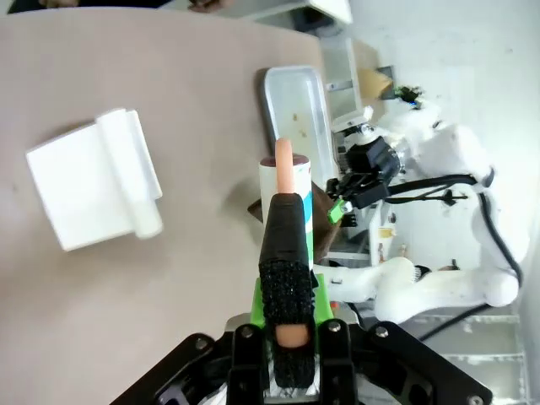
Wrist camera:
From the camera's viewpoint, the closer of the spot at (x=102, y=116) and the spot at (x=167, y=116) is the spot at (x=102, y=116).
From where the picture was taken, the spot at (x=483, y=88) is about 286cm away.
In the real scene, the spot at (x=504, y=361) and the spot at (x=94, y=226) are separated by 401cm, point to point.
The spot at (x=209, y=375) lies at a distance from the spot at (x=483, y=88) of about 410cm.
The depth of the spot at (x=209, y=375) is 10cm.
In the real scene, the spot at (x=84, y=31) and the spot at (x=167, y=116) are separated by 16cm, point to point.
The spot at (x=84, y=31) appears at a camera distance of 24cm.
